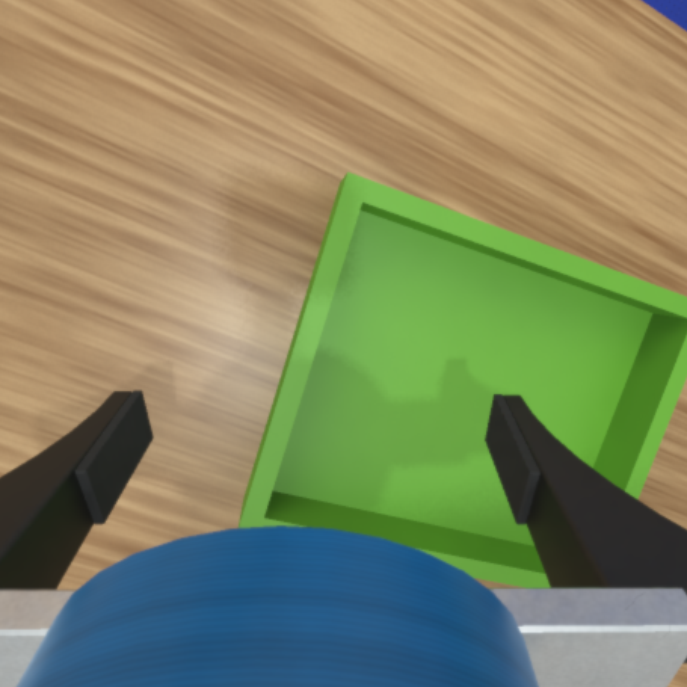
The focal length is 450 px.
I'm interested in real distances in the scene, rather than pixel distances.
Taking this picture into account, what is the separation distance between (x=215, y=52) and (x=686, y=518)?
0.237 meters

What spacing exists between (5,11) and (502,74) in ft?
0.458

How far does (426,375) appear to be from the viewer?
0.489 ft

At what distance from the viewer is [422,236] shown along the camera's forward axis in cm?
14.0

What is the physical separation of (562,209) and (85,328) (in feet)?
0.511

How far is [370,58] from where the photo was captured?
0.131m

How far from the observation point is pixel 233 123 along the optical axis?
0.130 meters

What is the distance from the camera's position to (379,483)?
0.508 feet

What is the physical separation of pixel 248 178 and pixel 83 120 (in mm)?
46

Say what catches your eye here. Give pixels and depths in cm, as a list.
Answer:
- tray (443,372): 15.0 cm

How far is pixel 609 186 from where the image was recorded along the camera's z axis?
0.147 meters

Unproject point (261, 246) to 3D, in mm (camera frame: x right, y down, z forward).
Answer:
(-25, -30, 138)

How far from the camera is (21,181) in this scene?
5.01 inches

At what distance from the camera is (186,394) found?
144 mm

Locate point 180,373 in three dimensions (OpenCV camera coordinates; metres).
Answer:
(-0.050, 0.009, 0.143)
